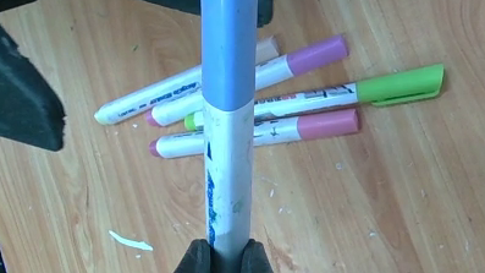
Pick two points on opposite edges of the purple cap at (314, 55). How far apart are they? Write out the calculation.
Physical size ≈ 3.2 cm
Opposite edges: (288, 66), (346, 44)
Apparent size = √((346 − 288)² + (66 − 44)²) = 62 px
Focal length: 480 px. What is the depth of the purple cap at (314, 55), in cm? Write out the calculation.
Distance from the camera = focal length × physical size ÷ apparent size = 480 × 3.2 ÷ 62 = 24.8 cm
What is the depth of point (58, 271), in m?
0.325
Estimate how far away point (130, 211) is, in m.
0.303
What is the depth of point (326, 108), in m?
0.249
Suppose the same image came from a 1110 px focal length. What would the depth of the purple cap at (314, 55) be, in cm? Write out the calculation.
Distance from the camera = focal length × physical size ÷ apparent size = 1110 × 3.2 ÷ 62 = 57.3 cm
